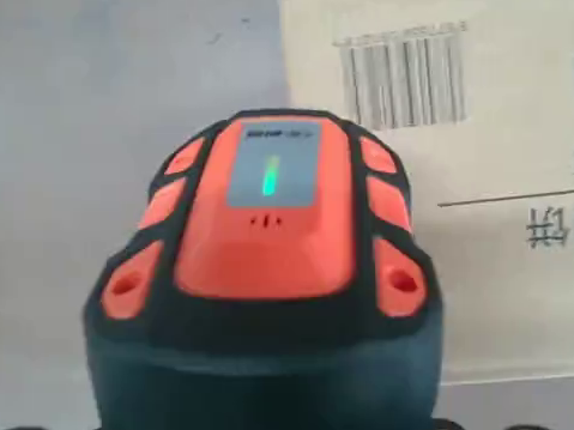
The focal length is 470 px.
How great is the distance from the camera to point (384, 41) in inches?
8.24

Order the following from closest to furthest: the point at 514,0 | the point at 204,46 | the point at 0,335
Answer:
the point at 514,0 < the point at 204,46 < the point at 0,335

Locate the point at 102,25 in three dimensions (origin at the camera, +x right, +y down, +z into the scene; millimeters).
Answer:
(-181, -187, 474)

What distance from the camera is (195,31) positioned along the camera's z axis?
458 mm

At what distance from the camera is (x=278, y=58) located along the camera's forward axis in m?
0.448

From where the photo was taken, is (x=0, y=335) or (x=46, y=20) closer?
(x=46, y=20)

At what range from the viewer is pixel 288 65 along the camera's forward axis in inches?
8.72

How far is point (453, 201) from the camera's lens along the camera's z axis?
21.4cm

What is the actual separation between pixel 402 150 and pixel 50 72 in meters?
0.419

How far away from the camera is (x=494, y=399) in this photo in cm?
46.3

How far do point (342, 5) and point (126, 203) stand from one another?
35.5 centimetres

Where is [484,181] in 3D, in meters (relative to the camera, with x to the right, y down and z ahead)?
(0.092, -0.016, 0.210)

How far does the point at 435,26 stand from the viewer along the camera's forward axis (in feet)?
0.670

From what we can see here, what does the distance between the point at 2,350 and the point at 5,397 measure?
0.194ft

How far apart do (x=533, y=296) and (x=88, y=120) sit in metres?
0.447

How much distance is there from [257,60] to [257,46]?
0.52 inches

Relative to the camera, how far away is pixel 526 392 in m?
0.456

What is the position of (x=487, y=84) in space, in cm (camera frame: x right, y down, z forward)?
(9.0, -5.9, 20.4)

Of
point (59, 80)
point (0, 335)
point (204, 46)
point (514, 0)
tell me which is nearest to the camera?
point (514, 0)

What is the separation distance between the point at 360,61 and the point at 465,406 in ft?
1.328

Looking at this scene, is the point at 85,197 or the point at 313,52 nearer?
the point at 313,52

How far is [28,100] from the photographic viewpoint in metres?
0.500

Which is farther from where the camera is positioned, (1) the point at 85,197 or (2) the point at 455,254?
(1) the point at 85,197
